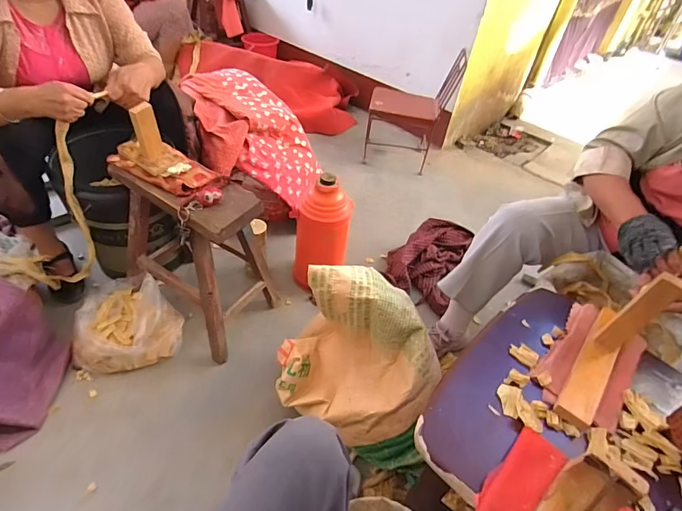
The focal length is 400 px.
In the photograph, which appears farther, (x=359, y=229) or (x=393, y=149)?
(x=393, y=149)

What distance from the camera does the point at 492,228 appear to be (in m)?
0.916

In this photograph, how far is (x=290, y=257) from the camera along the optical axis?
55.73 inches

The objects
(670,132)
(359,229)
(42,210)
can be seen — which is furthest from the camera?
(359,229)

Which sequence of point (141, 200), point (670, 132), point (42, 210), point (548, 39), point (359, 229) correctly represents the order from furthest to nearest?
point (548, 39) > point (359, 229) > point (42, 210) > point (141, 200) > point (670, 132)

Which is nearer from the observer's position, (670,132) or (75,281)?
(670,132)

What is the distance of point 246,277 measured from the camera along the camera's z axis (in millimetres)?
1315

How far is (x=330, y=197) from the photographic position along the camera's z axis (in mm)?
1083

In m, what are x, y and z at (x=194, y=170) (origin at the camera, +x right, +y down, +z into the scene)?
(-0.339, -0.198, 0.928)

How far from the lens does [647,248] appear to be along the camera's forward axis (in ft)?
2.368

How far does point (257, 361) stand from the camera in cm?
107.8

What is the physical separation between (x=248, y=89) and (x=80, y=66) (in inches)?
22.11

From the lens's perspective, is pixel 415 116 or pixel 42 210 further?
pixel 415 116

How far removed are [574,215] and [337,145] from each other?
50.01 inches

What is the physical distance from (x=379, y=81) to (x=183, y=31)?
111.7 cm

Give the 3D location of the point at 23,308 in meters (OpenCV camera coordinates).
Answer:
(-0.777, 0.129, 0.973)

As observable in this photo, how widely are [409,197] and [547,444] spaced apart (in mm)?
1271

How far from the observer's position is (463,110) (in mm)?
2020

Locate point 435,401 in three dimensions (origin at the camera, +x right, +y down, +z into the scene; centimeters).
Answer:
(14.0, 21.6, 59.9)

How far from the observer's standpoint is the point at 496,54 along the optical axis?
2037 mm

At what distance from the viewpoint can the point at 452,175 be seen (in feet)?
6.369

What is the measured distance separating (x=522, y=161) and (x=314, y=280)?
1.736 meters

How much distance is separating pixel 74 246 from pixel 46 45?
583 millimetres
